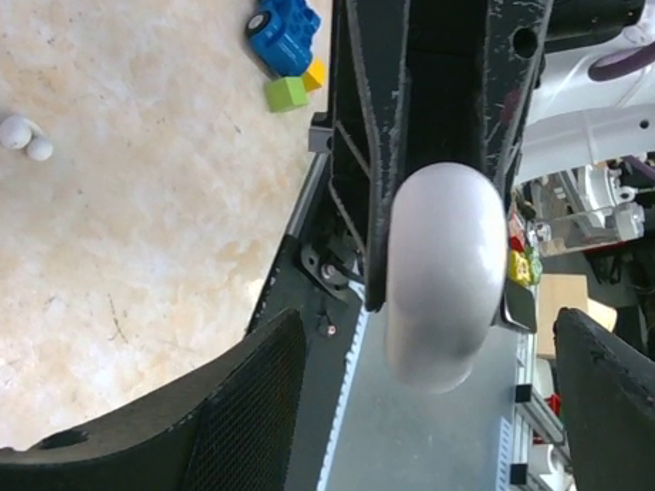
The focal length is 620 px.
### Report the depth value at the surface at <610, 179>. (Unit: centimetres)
141.6

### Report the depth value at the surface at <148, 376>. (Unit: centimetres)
40.8

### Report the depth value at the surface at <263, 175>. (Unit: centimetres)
53.9

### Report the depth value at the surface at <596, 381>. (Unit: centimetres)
10.7

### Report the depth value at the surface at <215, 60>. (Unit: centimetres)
52.0

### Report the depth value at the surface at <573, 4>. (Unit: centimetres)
25.0

